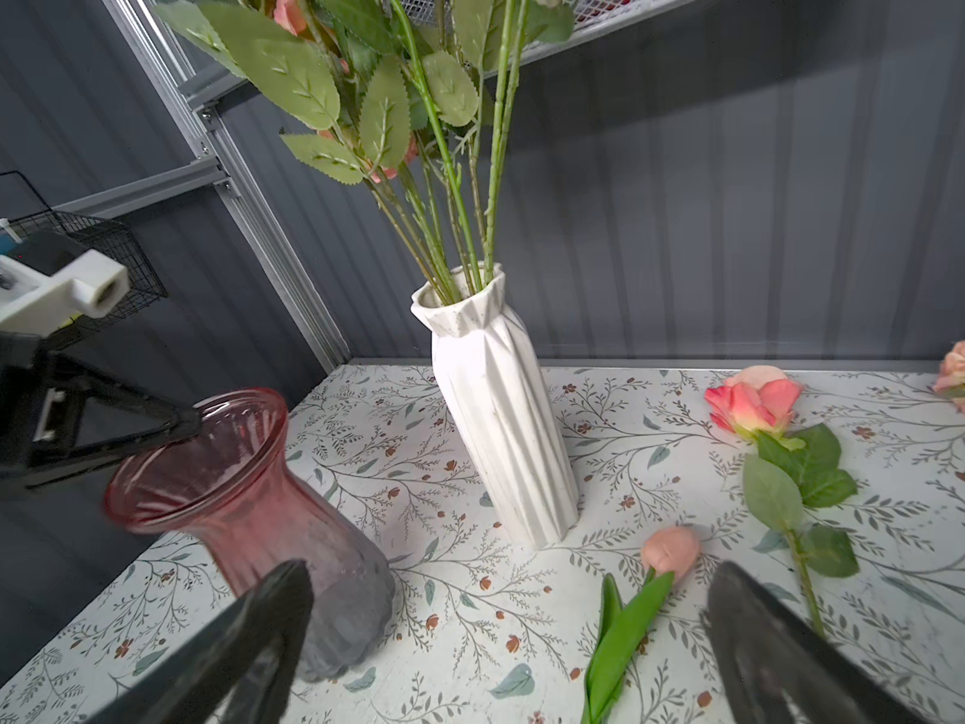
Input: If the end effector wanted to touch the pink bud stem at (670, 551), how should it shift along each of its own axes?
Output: Right 0.127m, down 0.180m, forward 0.150m
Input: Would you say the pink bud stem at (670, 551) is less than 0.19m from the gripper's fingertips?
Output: No
